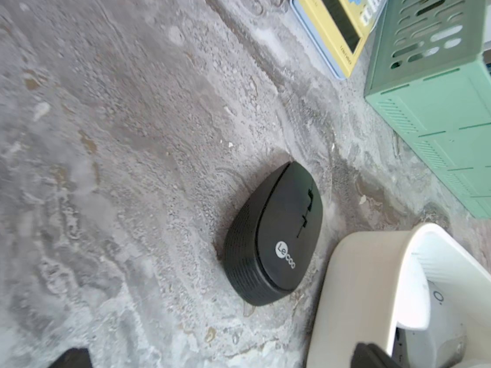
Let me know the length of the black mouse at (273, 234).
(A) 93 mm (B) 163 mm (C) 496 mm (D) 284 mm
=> (A)
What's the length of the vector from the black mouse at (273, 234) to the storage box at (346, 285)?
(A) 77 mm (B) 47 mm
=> (A)
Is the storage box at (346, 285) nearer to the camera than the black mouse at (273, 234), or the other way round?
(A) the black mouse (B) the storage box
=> (A)
